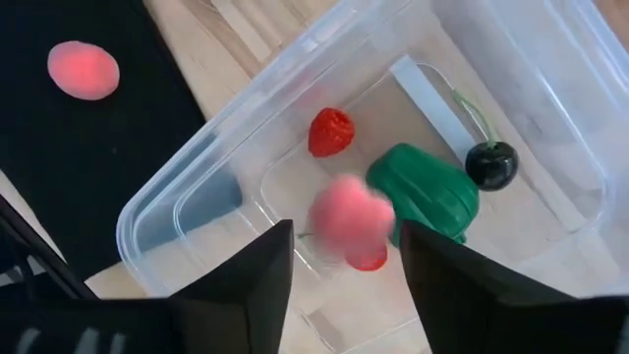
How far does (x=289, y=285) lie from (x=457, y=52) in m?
0.143

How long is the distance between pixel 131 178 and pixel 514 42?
23.6cm

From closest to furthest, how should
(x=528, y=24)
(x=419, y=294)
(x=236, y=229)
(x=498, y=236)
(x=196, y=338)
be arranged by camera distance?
(x=196, y=338)
(x=419, y=294)
(x=528, y=24)
(x=498, y=236)
(x=236, y=229)

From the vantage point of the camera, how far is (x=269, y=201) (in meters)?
0.205

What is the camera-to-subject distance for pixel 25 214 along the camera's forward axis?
0.246 meters

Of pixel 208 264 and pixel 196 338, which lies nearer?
pixel 196 338

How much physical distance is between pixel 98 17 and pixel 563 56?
255 millimetres

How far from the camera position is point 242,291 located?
6.1 centimetres

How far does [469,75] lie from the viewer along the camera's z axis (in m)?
0.166

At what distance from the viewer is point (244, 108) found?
0.104 metres

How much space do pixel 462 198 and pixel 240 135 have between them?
0.104 meters

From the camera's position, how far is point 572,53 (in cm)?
15.5

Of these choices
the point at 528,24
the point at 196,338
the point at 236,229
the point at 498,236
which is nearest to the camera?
the point at 196,338

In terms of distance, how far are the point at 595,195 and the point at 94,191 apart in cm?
30.0

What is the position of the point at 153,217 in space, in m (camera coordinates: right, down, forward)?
(-0.068, 0.016, 0.131)

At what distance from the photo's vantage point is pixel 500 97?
16.6cm

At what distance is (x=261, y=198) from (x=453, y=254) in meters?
0.146

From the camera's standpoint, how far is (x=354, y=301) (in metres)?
0.214

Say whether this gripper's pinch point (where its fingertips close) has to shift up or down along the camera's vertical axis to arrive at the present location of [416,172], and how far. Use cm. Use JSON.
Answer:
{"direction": "up", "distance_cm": 2.1}

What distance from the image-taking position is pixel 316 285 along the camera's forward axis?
0.217 meters

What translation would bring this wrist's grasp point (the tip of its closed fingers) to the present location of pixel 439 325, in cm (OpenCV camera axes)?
(1.9, 1.8, -3.1)

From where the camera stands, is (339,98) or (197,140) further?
(339,98)

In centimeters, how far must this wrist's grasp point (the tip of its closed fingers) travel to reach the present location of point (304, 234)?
10.2

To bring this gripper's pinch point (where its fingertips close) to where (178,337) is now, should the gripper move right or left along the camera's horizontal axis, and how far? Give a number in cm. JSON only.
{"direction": "left", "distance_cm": 2.7}

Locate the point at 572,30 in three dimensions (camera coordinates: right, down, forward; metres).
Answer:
(0.123, -0.072, 0.153)

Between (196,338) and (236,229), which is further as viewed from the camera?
(236,229)

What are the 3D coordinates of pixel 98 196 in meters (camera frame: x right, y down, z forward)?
(-0.148, 0.011, 0.211)
